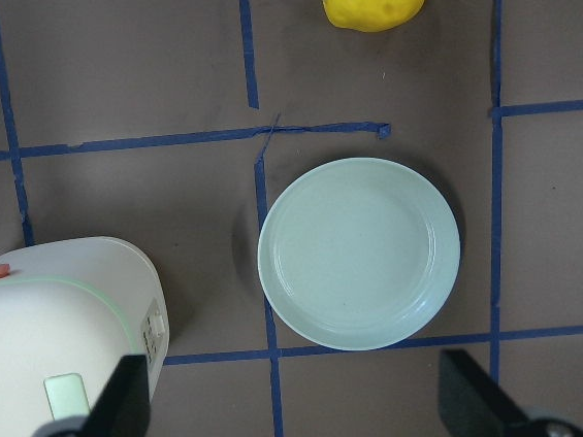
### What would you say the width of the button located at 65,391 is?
That'd be about 25 mm.

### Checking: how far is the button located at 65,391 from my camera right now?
Depth: 322 mm.

